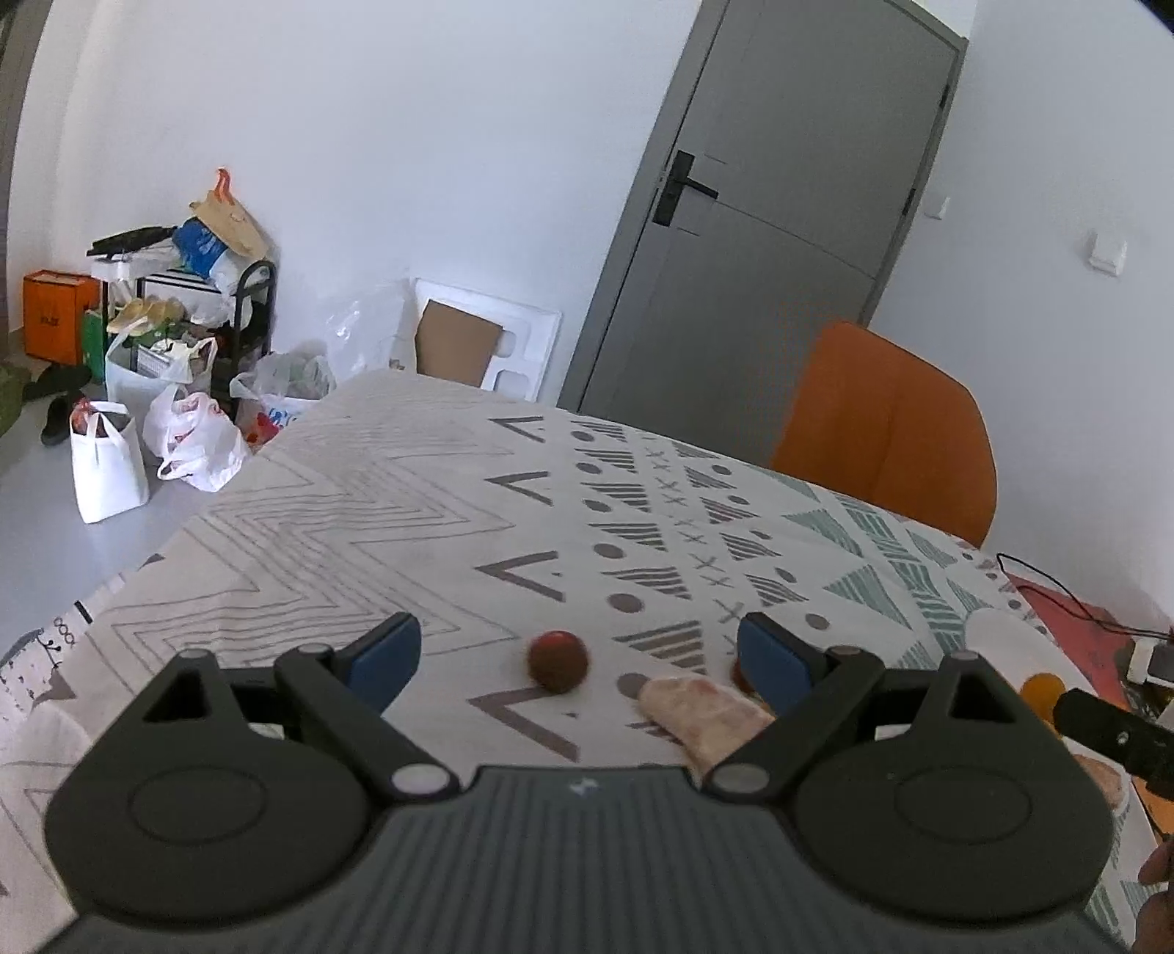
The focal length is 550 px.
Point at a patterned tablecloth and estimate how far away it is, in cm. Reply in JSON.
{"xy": [409, 505], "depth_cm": 29.0}
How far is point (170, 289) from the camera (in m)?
1.271
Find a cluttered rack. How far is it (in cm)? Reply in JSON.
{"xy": [186, 279], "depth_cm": 124.8}
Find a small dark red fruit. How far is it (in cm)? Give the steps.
Position in the image: (558, 661)
Opposite edges: (525, 662), (589, 662)
Size in pixels = 589 - 525 = 64 px
Actual size ~ 2.6 cm
Distance from the camera = focal length * actual size / size in pixels = 550 * 2.6 / 64 = 22.3 cm
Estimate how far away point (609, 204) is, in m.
1.418
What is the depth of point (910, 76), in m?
1.138
